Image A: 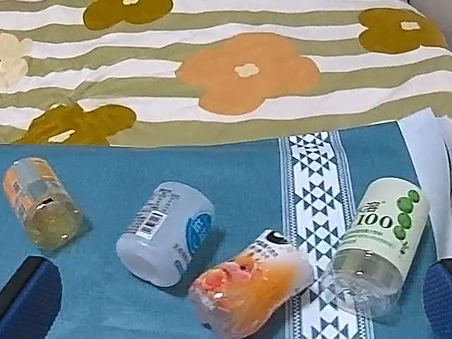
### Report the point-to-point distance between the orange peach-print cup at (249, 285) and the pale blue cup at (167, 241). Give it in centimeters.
Around 7.5 cm.

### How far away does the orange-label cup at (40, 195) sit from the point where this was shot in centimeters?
About 36.4 cm from the camera.

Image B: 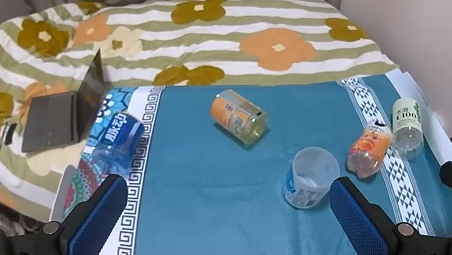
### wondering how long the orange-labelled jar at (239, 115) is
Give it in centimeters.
Best guess, 9.6 cm.

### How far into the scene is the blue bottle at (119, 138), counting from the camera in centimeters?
I'd estimate 32.5 cm.

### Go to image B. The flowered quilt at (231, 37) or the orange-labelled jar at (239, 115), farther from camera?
The flowered quilt, I'd say.

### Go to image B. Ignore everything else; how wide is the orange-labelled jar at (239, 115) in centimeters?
About 5.8 cm.

